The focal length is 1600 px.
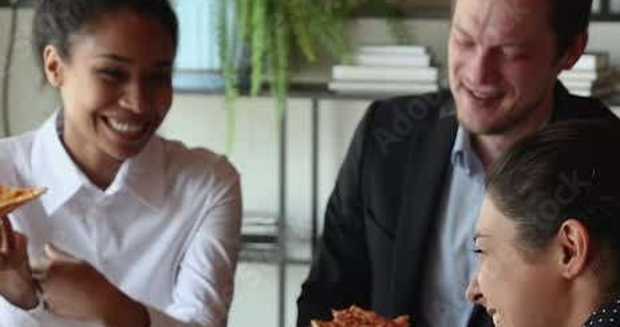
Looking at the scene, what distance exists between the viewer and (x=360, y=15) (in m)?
4.85

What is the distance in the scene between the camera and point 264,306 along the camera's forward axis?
200 inches

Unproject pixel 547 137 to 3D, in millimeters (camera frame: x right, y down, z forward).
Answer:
(241, -27, 1618)

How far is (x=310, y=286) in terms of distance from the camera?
3.01 meters

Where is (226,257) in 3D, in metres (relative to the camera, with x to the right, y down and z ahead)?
(-0.16, 0.18, 2.99)

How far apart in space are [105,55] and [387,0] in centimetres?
200

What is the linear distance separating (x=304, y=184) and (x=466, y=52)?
2.18 metres

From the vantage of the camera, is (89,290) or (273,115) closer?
(89,290)

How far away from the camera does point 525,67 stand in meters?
2.82

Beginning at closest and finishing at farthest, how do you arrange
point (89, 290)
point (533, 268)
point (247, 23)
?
point (533, 268) < point (89, 290) < point (247, 23)

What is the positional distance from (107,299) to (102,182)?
49 cm

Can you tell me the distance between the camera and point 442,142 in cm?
298

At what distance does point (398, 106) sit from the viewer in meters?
3.09

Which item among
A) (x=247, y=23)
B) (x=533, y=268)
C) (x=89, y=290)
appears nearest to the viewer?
(x=533, y=268)

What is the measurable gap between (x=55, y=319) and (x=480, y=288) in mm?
1260

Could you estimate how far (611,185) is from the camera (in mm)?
1566

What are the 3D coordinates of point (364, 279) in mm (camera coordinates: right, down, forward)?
(104, 220, 3028)

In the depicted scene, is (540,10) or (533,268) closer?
(533,268)

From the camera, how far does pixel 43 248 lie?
2.91 metres

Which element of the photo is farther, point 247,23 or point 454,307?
point 247,23

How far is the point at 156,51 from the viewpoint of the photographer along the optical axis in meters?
2.98

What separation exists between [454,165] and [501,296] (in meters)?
1.37

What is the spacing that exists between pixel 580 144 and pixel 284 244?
339cm
